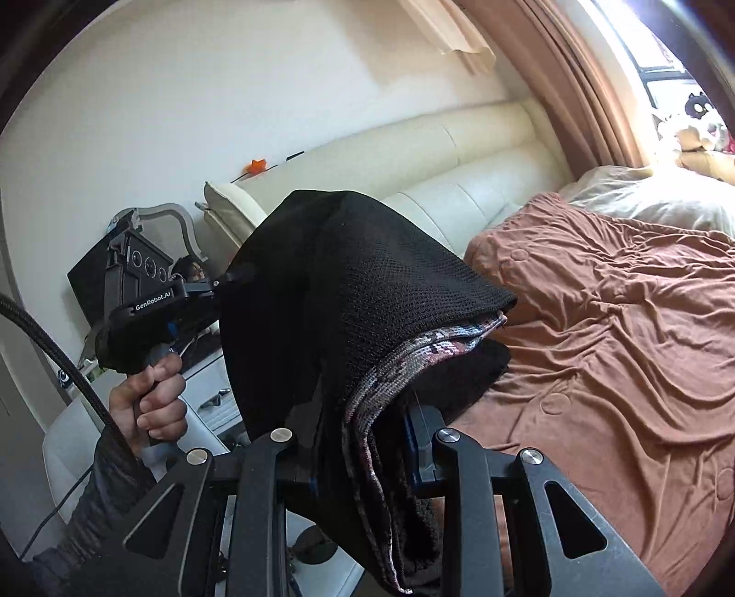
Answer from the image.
Query: Please tell me the depth of pixel (x=345, y=451) as seen from the camera. (Unit: cm) Round it. Digits only.
Result: 9
Query: How distant is pixel (x=444, y=297) from pixel (x=345, y=451), in cm? Round it. Digits only.
Result: 6
Query: In terms of distance from the camera, by what margin does pixel (x=324, y=128) exceed pixel (x=444, y=297), in cm? Round it. Digits only.
Result: 73
Query: Now find how far pixel (x=324, y=128) is from pixel (x=485, y=484). (Unit: cm) Round it. Digits only.
Result: 103
Query: How long would a straight line from pixel (x=301, y=551) to pixel (x=424, y=90) be, in cm? Round it. Digits only.
Result: 148
Query: How far off is pixel (x=424, y=90) from whoever took this picture, in cm? Round it. Digits only.
Result: 89
